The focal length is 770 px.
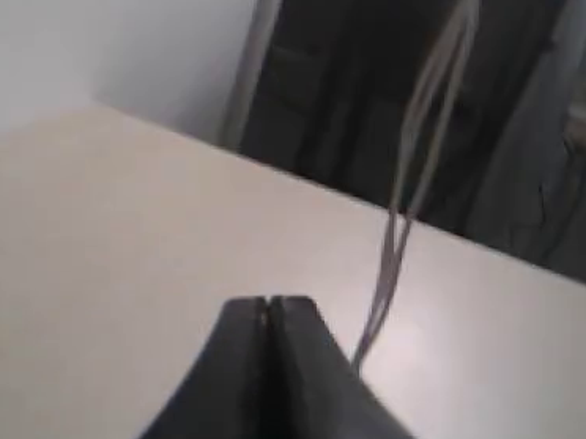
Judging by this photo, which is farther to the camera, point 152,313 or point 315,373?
point 152,313

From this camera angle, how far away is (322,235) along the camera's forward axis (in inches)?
33.27

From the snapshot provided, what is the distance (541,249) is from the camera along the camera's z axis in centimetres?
196.2

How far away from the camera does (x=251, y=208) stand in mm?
858

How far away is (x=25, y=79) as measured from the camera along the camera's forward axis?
86.1 centimetres

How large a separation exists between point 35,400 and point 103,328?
0.096 metres

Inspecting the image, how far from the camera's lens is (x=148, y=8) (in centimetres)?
106.2

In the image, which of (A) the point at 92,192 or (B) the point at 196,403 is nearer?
(B) the point at 196,403

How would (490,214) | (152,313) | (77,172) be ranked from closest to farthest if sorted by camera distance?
1. (152,313)
2. (77,172)
3. (490,214)

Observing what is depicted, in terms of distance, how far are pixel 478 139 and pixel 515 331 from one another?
153.5 cm

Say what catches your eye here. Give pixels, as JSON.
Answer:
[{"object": "hanging strands", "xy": [421, 151]}]

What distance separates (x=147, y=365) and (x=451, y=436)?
0.229 meters

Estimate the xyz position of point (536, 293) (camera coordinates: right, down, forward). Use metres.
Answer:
(0.260, 0.078, 0.858)

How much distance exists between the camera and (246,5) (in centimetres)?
142.5

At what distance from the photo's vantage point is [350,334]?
68.3 centimetres

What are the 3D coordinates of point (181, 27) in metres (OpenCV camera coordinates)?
(-0.175, -0.303, 1.197)

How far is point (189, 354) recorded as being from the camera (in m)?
0.596

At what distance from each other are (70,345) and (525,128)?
180.9cm
